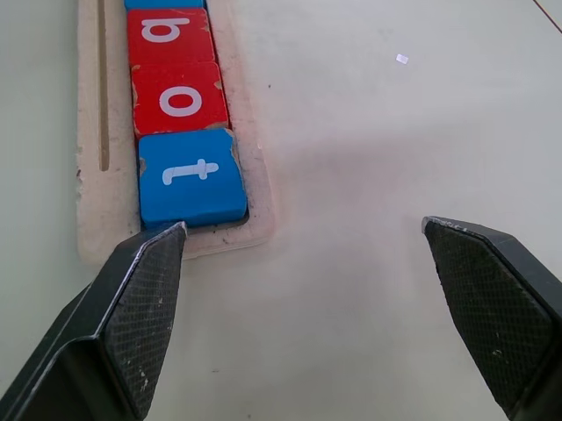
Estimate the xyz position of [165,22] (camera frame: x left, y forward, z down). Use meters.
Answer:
(0.044, 0.134, -0.074)

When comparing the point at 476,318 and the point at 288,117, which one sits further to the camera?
the point at 288,117

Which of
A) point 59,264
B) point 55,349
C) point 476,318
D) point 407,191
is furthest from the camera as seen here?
point 407,191

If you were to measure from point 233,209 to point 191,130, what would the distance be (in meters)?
0.03

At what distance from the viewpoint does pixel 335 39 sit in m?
0.15

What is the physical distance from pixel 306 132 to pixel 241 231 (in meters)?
0.04

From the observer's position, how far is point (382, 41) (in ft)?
0.49

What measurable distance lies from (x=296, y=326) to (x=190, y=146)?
6.5cm

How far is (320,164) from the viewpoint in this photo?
120 mm

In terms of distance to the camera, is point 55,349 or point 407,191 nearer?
point 55,349

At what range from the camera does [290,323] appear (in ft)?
0.32

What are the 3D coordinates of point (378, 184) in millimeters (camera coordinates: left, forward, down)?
(-35, 119, -9)

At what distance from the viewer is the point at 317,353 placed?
0.314 feet

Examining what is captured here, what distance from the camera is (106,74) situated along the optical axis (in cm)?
12.4

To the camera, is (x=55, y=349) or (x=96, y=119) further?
(x=96, y=119)

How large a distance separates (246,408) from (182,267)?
0.04m

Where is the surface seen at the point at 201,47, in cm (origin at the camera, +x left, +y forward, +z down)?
(2.8, 13.0, -6.1)

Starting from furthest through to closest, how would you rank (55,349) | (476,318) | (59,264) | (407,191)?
(407,191) → (59,264) → (476,318) → (55,349)

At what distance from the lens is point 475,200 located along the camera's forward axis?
120 millimetres

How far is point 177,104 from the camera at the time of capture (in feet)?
0.39

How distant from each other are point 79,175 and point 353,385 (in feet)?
0.33

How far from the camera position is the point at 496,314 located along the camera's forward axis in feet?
0.23
